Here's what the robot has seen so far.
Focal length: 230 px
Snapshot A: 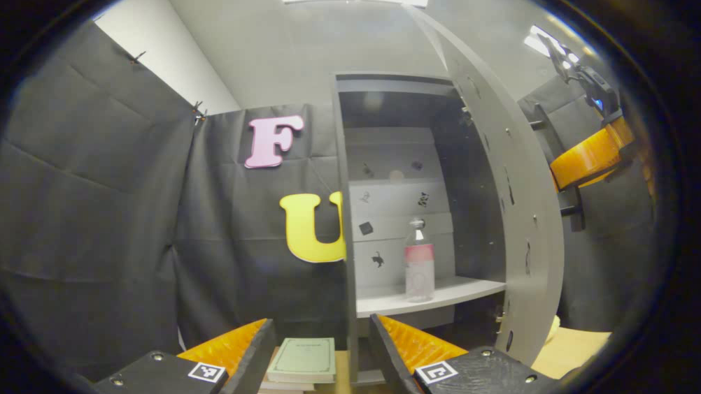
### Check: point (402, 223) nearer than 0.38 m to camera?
No

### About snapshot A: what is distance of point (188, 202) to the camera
Approximately 0.848 m

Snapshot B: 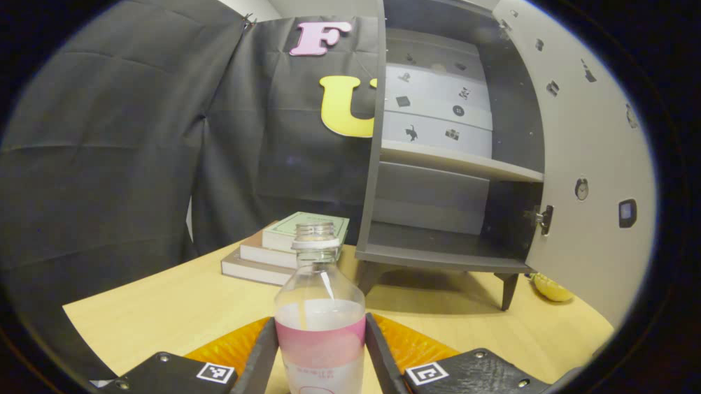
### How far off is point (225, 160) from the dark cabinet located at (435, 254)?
Approximately 0.920 m

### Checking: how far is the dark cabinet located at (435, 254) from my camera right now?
Approximately 0.413 m

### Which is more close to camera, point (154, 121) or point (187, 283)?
Point (187, 283)

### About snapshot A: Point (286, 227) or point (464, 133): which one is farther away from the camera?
Point (286, 227)

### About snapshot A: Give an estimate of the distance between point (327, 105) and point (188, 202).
Approximately 0.959 m

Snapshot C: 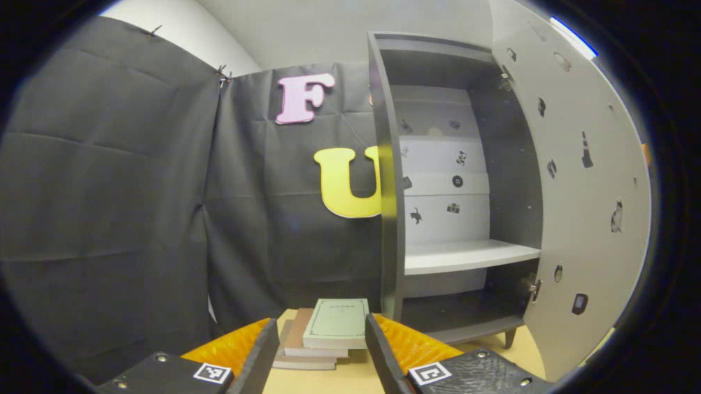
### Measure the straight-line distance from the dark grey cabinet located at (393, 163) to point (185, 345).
Approximately 1.075 m

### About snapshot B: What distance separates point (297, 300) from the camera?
Approximately 0.109 m

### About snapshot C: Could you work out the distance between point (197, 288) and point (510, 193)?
Approximately 1.241 m

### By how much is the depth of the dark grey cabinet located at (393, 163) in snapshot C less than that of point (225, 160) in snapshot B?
0.467 m

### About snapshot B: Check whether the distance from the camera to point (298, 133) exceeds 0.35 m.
Yes

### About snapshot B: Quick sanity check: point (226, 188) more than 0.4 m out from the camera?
Yes

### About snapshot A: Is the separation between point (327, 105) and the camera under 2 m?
Yes

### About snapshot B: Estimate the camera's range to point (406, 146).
Approximately 0.376 m

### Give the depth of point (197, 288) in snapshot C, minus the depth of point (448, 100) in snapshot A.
0.104 m

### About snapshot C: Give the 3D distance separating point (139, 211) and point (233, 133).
Approximately 0.609 m

